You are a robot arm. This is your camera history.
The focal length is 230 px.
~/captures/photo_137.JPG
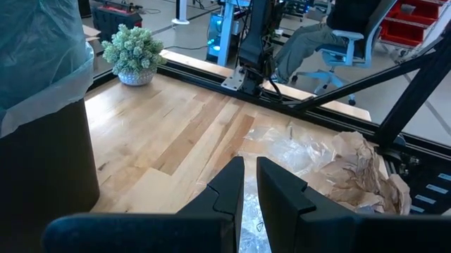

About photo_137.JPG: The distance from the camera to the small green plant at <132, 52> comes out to 54.3 cm.
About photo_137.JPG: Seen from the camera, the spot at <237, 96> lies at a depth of 65.1 cm.
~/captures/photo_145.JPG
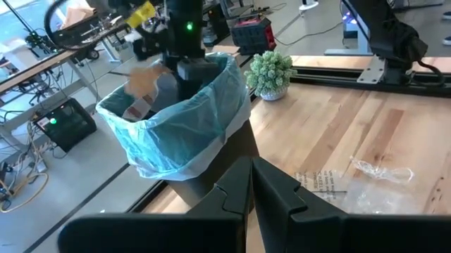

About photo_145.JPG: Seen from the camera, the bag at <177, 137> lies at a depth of 29.1 cm.
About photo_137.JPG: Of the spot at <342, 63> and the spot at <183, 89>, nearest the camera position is the spot at <183, 89>.
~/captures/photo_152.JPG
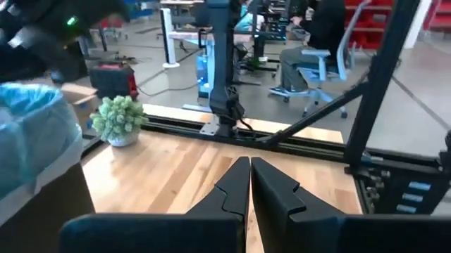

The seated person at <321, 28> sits 193.0 cm from the camera.
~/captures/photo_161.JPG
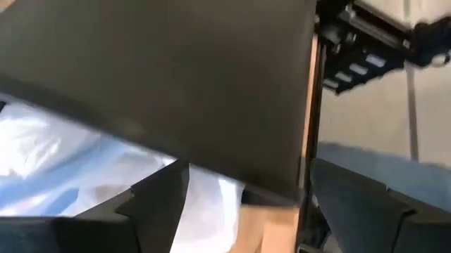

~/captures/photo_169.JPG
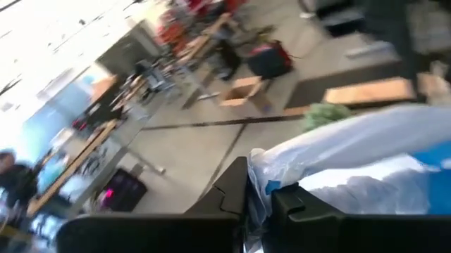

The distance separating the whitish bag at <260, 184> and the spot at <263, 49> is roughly 275.9 cm.
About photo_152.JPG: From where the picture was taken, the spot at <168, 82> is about 323.2 cm away.
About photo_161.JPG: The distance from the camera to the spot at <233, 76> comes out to 15.0 cm.
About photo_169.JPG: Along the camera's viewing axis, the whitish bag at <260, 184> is 8.2 cm out.
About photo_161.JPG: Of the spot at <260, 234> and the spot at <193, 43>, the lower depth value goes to the spot at <193, 43>.
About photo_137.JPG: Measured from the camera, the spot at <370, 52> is 196.0 cm away.
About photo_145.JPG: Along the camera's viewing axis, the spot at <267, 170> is 8.7 cm out.
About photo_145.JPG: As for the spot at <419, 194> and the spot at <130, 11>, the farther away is the spot at <419, 194>.
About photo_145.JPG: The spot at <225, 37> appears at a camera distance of 376.3 cm.
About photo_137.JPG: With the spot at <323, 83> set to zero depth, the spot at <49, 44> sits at -219.0 cm.
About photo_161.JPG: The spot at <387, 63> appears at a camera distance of 51.7 cm.
